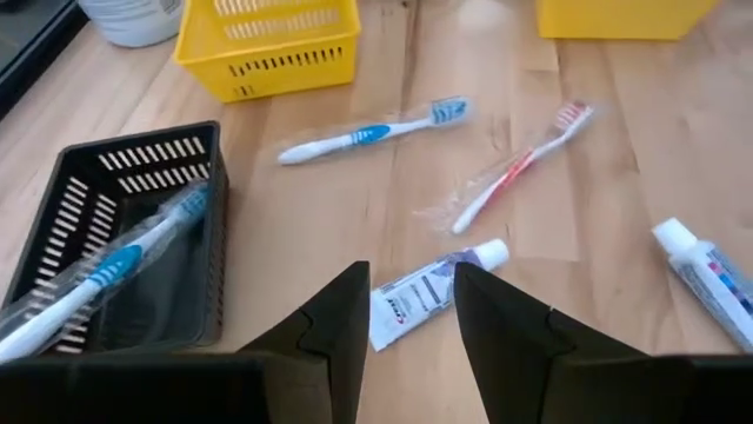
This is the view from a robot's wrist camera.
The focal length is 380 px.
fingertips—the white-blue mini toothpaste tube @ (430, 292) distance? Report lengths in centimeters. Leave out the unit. 12.5
